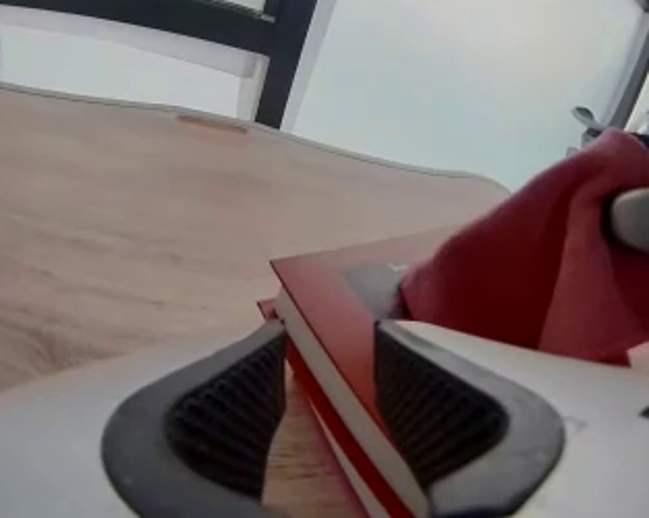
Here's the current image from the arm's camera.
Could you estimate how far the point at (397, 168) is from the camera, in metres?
0.550

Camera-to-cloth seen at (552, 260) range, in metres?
0.119

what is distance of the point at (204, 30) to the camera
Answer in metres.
0.601

